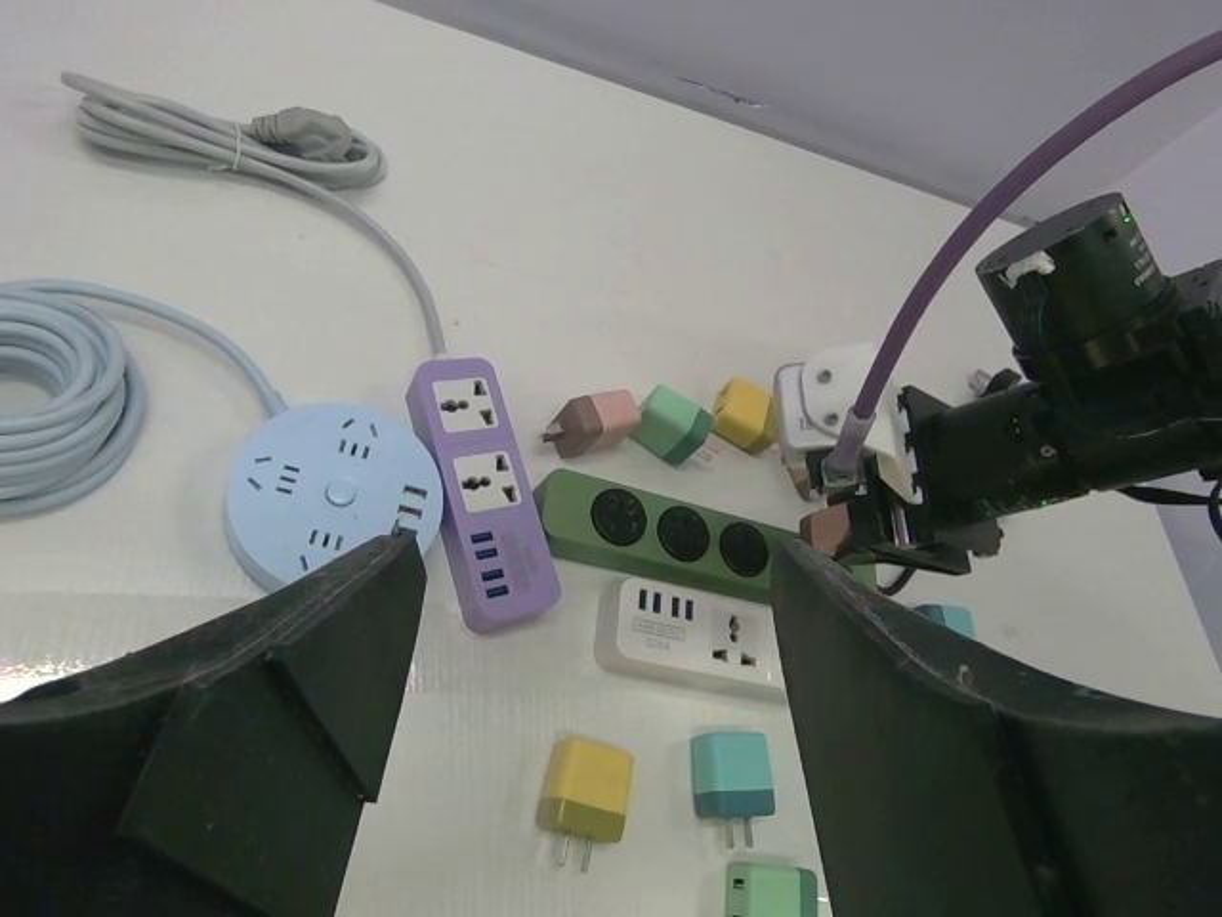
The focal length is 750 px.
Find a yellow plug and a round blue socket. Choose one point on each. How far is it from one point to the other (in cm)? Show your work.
Yellow plug: at (587, 784), depth ≈ 38.5 cm
Round blue socket: at (329, 478), depth ≈ 38.9 cm
Difference across the image ≈ 20.7 cm
Depth difference = 38.9 - 38.5 = 0.4 cm
Straight-line distance = sqrt(difference across the image^2 + depth difference^2) = sqrt(20.7^2 + 0.4^2) = 20.7 cm
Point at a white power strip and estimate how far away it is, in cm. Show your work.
Position in the image: (663, 631)
Opposite edges: (685, 685), (704, 593)
Size in pixels = sqrt((704 - 685)^2 + (685 - 593)^2) = 94 px
True size ≈ 5.5 cm
Depth = focal length * true size / size in pixels = 750 * 5.5 / 94 = 43.9 cm
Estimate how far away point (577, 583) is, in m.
0.457
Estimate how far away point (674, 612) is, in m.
0.443
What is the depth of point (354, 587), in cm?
11.1
